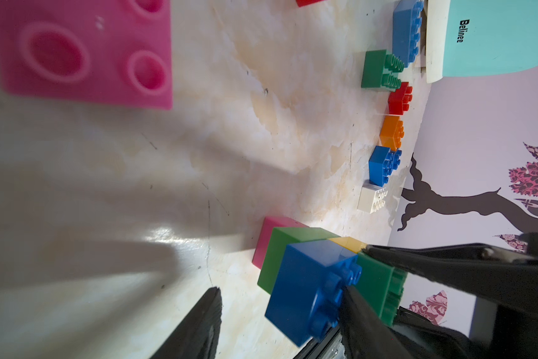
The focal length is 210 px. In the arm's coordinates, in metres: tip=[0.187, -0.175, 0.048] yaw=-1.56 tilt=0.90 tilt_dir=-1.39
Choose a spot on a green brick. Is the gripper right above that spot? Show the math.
Green brick: pixel (285, 236)
Going straight down, the gripper lands at: (277, 300)
Offset right in the picture ≈ 0.022 m
Offset up in the picture ≈ 0.015 m
Picture right, in the arm's axes = (cos(yaw), sin(yaw)) = (cos(-1.56), sin(-1.56)) = (0.011, -1.000)
Picture up, in the arm's axes = (-sin(yaw), cos(yaw)) = (1.000, 0.011)
Move = offset right × picture right + offset up × picture up = 0.022 × (0.011, -1.000) + 0.015 × (1.000, 0.011) = (0.015, -0.022) m
Goal = tip + move = (0.187, -0.175) + (0.015, -0.022) = (0.202, -0.197) m
Distance to move = √(0.015² + (-0.022)²) = 0.027 m
Lined up (within 0.02 m)? 0.027 ≥ 0.02, so no
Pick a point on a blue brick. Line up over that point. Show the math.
Blue brick: pixel (318, 267)
Going straight down, the gripper lands at: (277, 300)
Offset right in the picture ≈ 0.007 m
Offset up in the picture ≈ 0.020 m
Picture right, in the arm's axes = (cos(yaw), sin(yaw)) = (cos(-1.56), sin(-1.56)) = (0.011, -1.000)
Picture up, in the arm's axes = (-sin(yaw), cos(yaw)) = (1.000, 0.011)
Move = offset right × picture right + offset up × picture up = 0.007 × (0.011, -1.000) + 0.020 × (1.000, 0.011) = (0.020, -0.007) m
Goal = tip + move = (0.187, -0.175) + (0.020, -0.007) = (0.207, -0.182) m
Distance to move = √(0.020² + (-0.007)²) = 0.021 m
Lined up to begin with (within 0.02 m)? 0.021 ≥ 0.02, so no
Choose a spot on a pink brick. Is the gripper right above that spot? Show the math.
Pink brick: pixel (272, 219)
Going straight down, the gripper lands at: (277, 300)
Offset right in the picture ≈ 0.036 m, after correcting for the viewing angle (in raw pixels, the point is left of the landing spot)
Offset up in the picture ≈ 0.012 m
Picture right, in the arm's axes = (cos(yaw), sin(yaw)) = (cos(-1.56), sin(-1.56)) = (0.011, -1.000)
Picture up, in the arm's axes = (-sin(yaw), cos(yaw)) = (1.000, 0.011)
Move = offset right × picture right + offset up × picture up = 0.036 × (0.011, -1.000) + 0.012 × (1.000, 0.011) = (0.012, -0.036) m
Goal = tip + move = (0.187, -0.175) + (0.012, -0.036) = (0.199, -0.211) m
Distance to move = √(0.012² + (-0.036)²) = 0.038 m
Lined up (within 0.02 m)? 0.038 ≥ 0.02, so no
